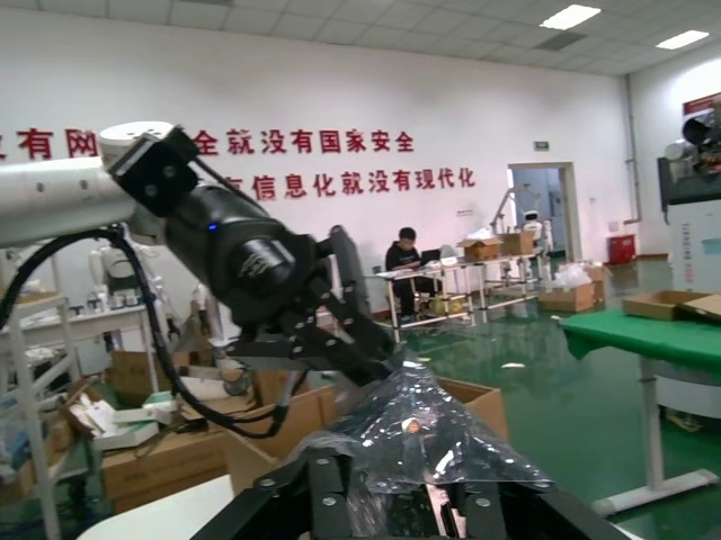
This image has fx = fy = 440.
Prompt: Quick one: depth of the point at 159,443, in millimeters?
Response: 1851

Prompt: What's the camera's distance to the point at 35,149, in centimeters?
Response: 403.1

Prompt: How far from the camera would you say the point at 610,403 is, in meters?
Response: 2.552

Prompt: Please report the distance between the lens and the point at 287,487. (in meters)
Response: 0.125

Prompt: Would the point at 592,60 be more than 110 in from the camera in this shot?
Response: Yes.

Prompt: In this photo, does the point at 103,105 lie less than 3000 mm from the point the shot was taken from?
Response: No.

